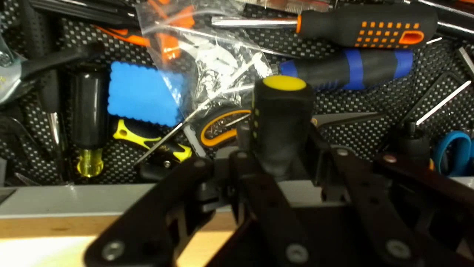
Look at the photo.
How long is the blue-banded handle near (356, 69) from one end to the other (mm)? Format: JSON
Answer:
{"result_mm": 107}
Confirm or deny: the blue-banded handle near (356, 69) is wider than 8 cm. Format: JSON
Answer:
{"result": false}
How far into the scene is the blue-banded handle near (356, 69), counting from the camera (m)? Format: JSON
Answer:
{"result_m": 0.22}
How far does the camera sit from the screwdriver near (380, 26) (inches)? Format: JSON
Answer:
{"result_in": 8}
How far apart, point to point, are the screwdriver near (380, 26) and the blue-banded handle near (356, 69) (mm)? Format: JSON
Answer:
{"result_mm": 35}
